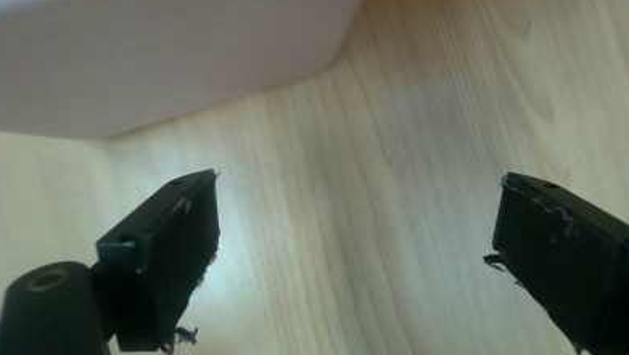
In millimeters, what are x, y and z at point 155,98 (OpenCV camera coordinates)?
(-62, -31, 137)

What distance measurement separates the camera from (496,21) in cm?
18.5

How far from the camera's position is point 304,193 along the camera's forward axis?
183mm

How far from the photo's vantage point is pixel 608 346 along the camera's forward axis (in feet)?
0.211

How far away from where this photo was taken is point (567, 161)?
189mm

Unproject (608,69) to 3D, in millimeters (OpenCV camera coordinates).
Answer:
(163, -60, 189)

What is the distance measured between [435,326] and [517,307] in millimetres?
47

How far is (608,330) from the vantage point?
6.3 centimetres

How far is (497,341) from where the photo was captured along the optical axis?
19.0 cm

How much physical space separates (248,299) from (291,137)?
0.087 metres

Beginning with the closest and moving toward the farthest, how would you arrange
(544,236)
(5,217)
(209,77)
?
(544,236) < (209,77) < (5,217)

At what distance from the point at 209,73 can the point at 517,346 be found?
0.210 metres

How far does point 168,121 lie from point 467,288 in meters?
0.181

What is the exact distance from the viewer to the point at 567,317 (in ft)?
0.231

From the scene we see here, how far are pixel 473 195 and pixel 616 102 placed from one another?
97 mm

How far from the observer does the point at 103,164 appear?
17.8cm

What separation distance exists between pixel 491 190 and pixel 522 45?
0.264ft

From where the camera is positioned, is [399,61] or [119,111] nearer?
[119,111]

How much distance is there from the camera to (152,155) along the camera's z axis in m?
0.178

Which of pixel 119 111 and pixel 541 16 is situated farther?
pixel 541 16

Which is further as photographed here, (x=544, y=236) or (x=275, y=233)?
(x=275, y=233)

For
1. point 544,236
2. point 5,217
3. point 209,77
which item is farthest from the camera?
point 5,217

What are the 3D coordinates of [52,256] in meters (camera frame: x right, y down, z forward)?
(-0.132, 0.040, 0.177)
